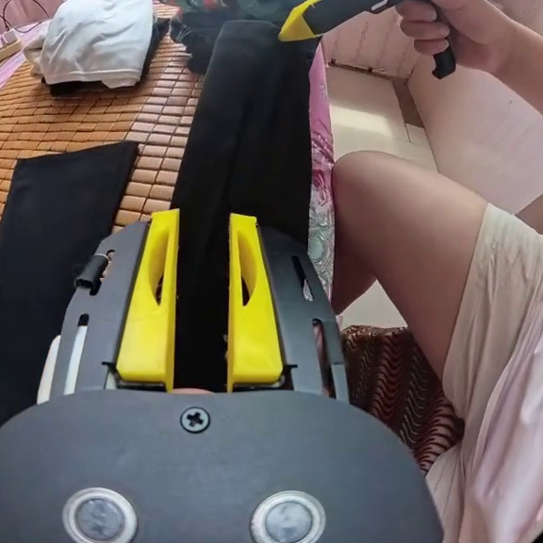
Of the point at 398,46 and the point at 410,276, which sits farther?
the point at 398,46

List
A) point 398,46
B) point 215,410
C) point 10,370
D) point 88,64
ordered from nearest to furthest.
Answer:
point 215,410 → point 10,370 → point 88,64 → point 398,46

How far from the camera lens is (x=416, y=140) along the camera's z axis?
45.70 inches

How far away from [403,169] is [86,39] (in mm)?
658

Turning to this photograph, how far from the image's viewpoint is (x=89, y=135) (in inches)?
14.60

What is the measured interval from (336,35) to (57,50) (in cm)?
134.5

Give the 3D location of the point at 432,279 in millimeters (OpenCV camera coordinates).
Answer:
(209, 19, 325)

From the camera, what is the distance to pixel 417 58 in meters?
1.100

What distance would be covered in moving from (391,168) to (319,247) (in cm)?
18.1

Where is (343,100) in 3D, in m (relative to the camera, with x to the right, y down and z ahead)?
(0.413, -0.830, 1.166)

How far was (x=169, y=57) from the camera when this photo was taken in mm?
452

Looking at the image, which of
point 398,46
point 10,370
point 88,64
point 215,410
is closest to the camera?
point 215,410

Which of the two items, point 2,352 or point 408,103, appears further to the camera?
point 408,103

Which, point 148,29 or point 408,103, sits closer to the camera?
point 148,29

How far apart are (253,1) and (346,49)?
1.225m

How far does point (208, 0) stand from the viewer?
0.285 m

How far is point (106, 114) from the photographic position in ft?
1.276

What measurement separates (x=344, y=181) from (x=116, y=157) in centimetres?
39.2

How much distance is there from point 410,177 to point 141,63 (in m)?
0.548

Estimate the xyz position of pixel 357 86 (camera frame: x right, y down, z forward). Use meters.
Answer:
(0.532, -0.960, 1.212)

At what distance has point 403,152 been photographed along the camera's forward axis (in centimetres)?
113.1

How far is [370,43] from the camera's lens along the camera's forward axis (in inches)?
41.72

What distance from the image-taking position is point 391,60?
115.5 cm
